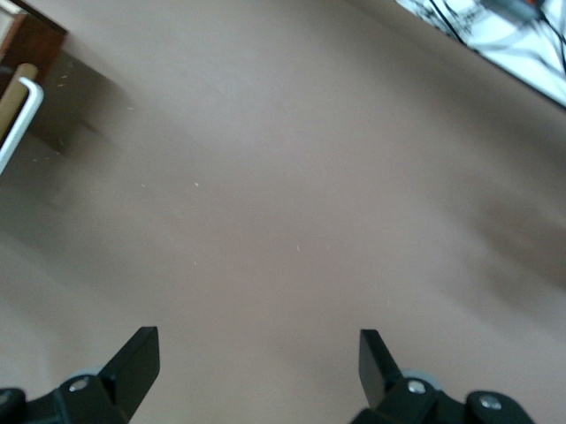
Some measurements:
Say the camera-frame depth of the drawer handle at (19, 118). 49.0 cm.
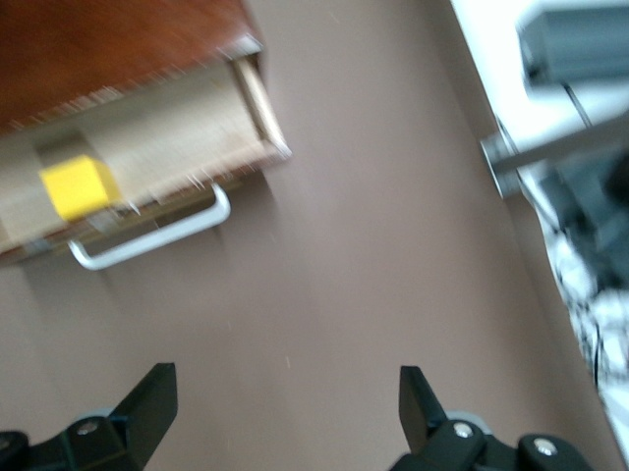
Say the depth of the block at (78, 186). 37.8 cm.
